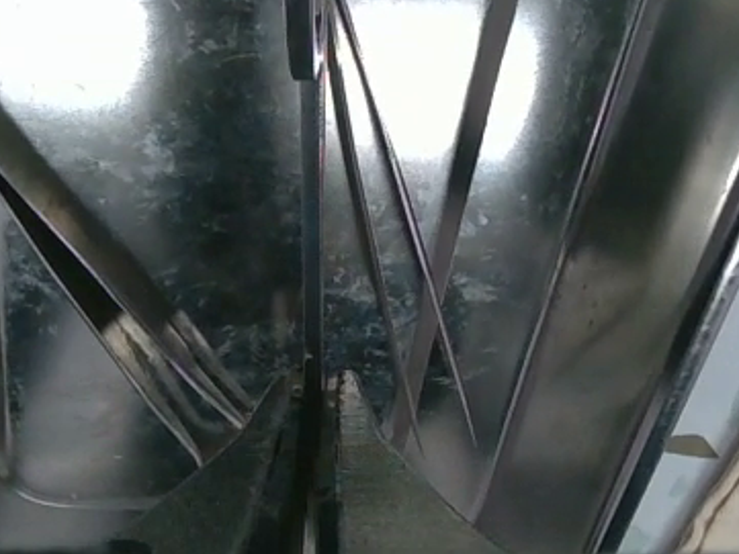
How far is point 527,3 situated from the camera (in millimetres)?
140

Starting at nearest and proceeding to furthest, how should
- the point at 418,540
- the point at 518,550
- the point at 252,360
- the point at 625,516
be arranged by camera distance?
1. the point at 418,540
2. the point at 625,516
3. the point at 252,360
4. the point at 518,550

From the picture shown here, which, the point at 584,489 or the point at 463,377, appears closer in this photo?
the point at 584,489

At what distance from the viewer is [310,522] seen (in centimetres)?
8.6

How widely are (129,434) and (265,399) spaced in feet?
0.22

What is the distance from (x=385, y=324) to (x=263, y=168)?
4.5 cm

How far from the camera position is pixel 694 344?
131mm

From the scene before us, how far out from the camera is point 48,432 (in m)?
0.18

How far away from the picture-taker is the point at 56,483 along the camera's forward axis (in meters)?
0.19

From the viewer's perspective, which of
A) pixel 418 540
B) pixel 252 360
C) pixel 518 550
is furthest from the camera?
pixel 518 550

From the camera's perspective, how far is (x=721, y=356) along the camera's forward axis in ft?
0.65

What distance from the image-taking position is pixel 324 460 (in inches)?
3.95

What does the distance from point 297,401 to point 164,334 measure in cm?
5.0

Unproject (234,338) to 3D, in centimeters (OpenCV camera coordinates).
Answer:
(-2.9, 1.3, 16.9)

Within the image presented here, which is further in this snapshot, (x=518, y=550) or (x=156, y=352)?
(x=518, y=550)

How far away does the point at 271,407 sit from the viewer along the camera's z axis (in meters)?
0.12

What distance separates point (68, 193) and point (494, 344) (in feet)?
0.32

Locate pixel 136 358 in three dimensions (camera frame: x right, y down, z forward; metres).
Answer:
(-0.049, 0.017, 0.167)

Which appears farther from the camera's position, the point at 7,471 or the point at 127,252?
the point at 7,471

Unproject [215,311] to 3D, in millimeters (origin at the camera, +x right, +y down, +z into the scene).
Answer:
(-32, 7, 165)

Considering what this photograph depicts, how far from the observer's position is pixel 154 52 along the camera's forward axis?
135 millimetres

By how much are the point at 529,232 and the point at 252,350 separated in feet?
0.21

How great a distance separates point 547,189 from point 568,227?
1.1 cm
